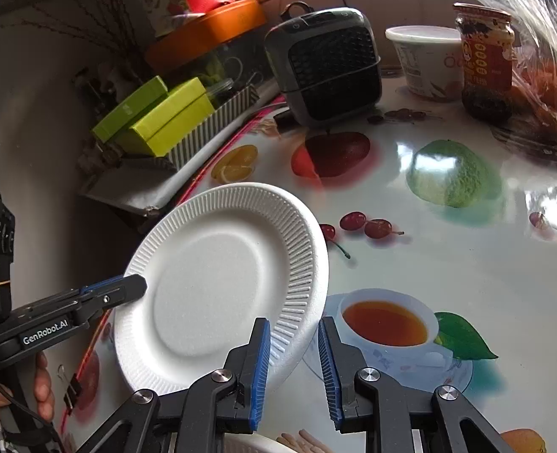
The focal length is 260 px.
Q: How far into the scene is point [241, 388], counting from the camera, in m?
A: Point [241, 388] has a depth from the camera of 0.070 metres.
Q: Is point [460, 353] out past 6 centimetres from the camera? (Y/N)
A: Y
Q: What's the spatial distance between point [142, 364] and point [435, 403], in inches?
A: The 3D distance between point [142, 364] and point [435, 403] comes to 6.9 inches.
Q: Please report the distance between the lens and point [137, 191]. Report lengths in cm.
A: Measured from the camera, point [137, 191] is 43.9 centimetres away.
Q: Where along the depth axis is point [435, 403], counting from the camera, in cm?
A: Relative to the camera, point [435, 403] sits at a depth of 5.3 centimetres.
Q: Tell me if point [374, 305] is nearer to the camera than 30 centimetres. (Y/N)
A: Y
